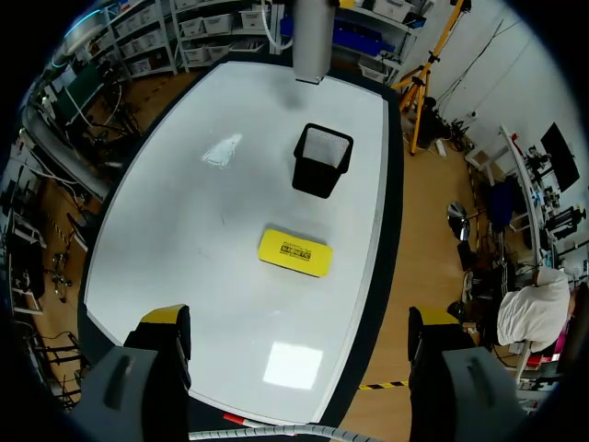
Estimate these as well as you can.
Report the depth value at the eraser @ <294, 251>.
0.288m

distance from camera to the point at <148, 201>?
0.311m

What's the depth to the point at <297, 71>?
0.221m

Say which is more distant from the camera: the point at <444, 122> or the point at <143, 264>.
the point at <444, 122>

